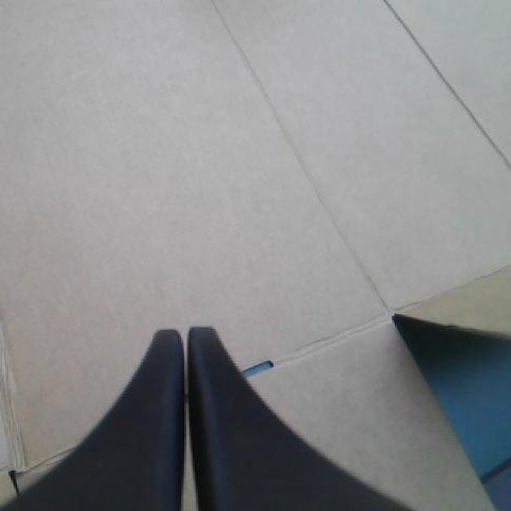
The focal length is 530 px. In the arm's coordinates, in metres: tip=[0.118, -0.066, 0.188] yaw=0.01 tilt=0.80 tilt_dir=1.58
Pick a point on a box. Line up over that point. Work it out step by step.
Box: at (143, 160)
Where the gripper would land: (187, 420)
Offset right in the image ≈ -0.021 m
Offset up in the image ≈ 0.138 m
Image right, in the arm's axes = (cos(yaw), sin(yaw)) = (cos(0.01), sin(0.01)) = (1.000, 0.010)
Image up, in the arm's axes = (-sin(yaw), cos(yaw)) = (-0.010, 1.000)
Move = offset right × image right + offset up × image up = -0.021 × (1.000, 0.010) + 0.138 × (-0.010, 1.000) = (-0.022, 0.138) m
New position = tip + move = (0.118, -0.066) + (-0.022, 0.138) = (0.096, 0.072) m
Length of the move = √((-0.022)² + 0.138²) = 0.140 m
Lined up before moving (within 0.02 m)? 0.140 ≥ 0.02, so no
